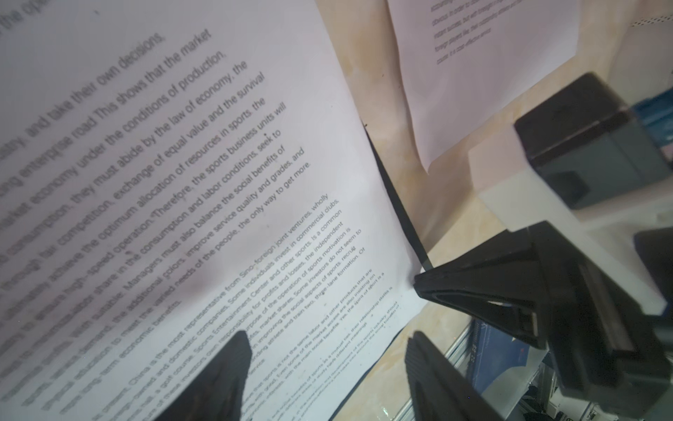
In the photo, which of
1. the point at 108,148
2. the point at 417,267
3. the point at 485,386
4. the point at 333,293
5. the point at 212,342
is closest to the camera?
the point at 108,148

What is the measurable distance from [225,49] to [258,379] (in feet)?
0.54

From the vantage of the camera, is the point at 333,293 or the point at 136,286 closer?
the point at 136,286

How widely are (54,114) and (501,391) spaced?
2.290 feet

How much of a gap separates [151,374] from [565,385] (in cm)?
21.1

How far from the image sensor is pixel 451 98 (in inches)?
6.17

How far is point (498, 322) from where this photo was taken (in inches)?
6.24

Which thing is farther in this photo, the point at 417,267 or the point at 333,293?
the point at 417,267

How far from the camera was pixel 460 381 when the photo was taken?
0.07 m

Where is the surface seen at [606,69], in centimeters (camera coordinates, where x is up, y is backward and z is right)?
(15.2, -27.3, 32.3)

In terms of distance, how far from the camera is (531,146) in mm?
80

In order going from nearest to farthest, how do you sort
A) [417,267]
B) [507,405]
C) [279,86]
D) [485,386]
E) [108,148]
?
[108,148], [279,86], [417,267], [485,386], [507,405]

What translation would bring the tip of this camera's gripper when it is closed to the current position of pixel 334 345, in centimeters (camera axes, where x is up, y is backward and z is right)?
(-4.0, -7.7, 0.6)

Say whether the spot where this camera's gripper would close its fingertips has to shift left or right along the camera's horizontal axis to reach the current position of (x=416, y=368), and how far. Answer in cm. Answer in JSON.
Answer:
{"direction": "right", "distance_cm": 3.3}

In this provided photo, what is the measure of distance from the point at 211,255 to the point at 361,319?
0.12 metres

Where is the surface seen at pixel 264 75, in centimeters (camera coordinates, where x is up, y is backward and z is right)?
(5.1, -9.6, -2.6)

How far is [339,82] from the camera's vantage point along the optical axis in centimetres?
11.3

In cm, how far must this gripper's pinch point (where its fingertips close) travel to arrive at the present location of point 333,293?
6.0

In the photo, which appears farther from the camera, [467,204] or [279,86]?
[467,204]

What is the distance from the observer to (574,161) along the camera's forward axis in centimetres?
7.1

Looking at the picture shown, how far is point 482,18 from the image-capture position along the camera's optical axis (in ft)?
0.49

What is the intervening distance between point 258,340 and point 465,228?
197 millimetres

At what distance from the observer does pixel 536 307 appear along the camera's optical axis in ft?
0.40

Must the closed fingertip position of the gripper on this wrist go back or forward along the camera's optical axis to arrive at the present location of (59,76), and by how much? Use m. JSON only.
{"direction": "back", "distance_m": 0.025}

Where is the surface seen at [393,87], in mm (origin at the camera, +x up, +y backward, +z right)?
(64, -131, 37)

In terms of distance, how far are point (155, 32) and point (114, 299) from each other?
0.308 feet

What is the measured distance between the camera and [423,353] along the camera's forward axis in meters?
0.08
